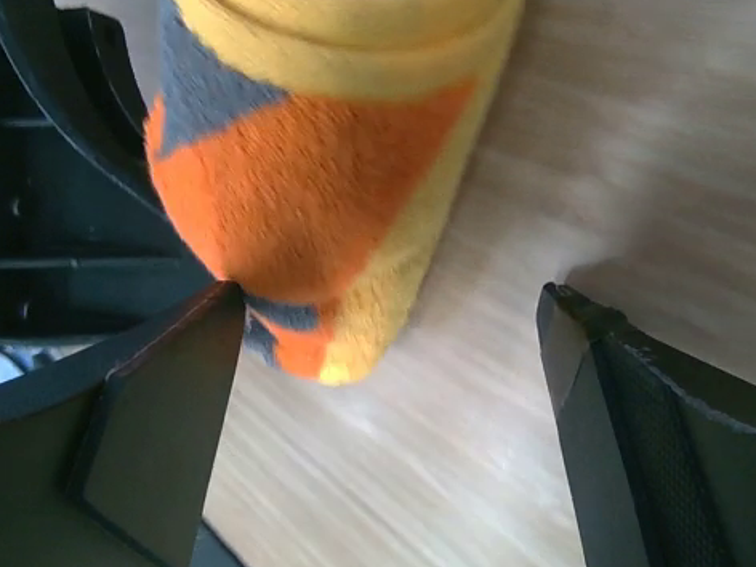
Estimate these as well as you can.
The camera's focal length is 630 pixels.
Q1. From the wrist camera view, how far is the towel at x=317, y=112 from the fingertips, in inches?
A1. 2.2 in.

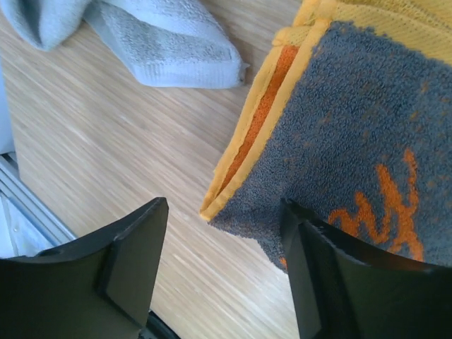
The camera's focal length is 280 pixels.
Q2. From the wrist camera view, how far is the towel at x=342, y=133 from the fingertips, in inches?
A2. 2.7 in.

